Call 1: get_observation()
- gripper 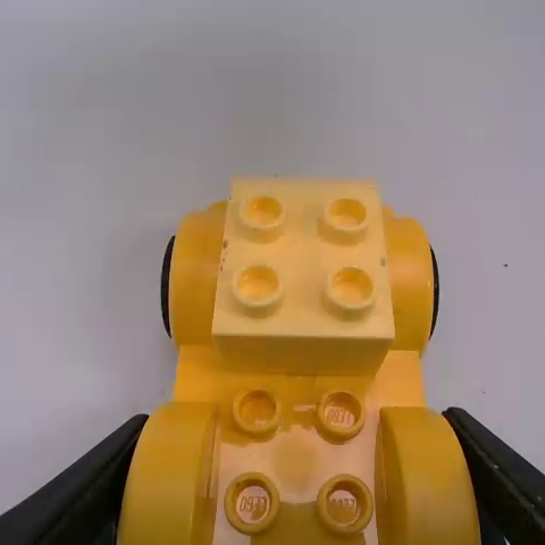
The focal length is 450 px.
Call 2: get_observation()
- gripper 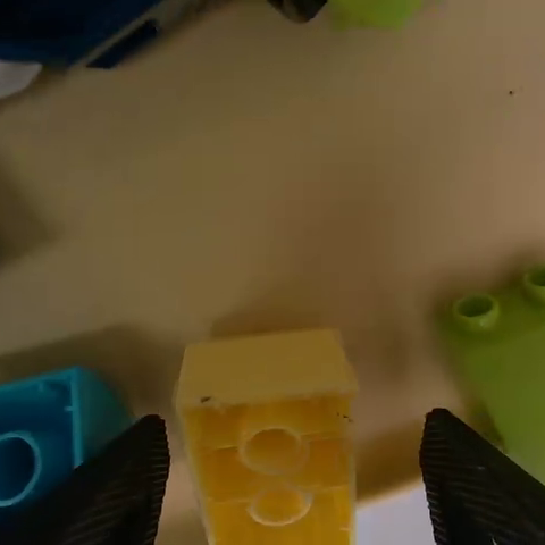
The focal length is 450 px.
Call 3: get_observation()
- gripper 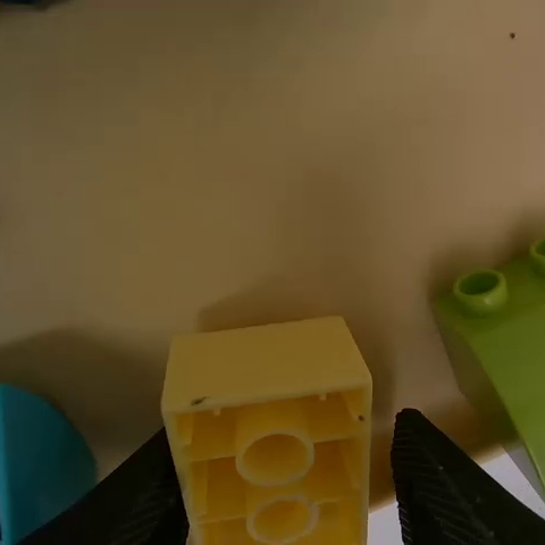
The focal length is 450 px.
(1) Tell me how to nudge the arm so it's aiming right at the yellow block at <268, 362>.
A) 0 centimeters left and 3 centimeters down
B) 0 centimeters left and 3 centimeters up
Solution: B)
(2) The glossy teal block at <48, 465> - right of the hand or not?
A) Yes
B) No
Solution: B)
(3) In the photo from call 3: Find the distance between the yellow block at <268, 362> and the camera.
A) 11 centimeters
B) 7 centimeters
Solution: B)
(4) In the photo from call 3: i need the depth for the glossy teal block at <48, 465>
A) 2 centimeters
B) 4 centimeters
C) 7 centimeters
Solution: C)
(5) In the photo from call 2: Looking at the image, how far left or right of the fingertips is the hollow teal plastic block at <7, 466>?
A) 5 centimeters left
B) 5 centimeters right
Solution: A)
